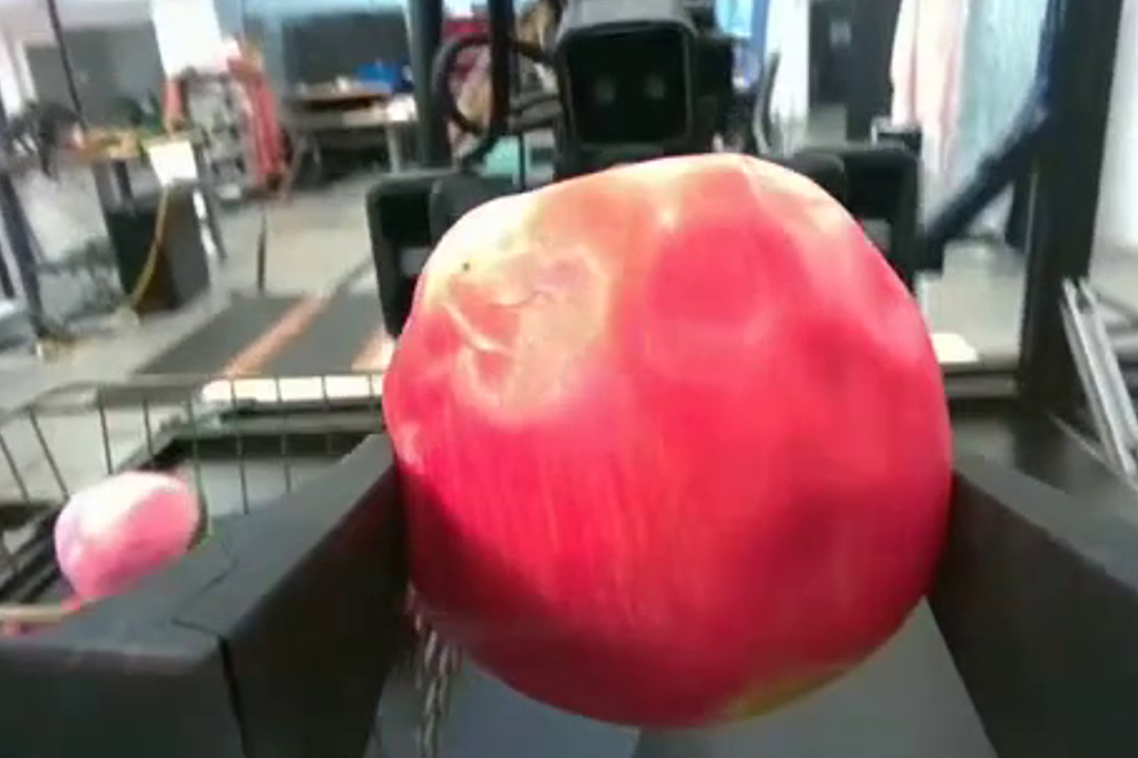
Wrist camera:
> Does the fruit @ (664, 397) have a width larger than 20 centimeters? Write 1 for yes and 0 for no.
0
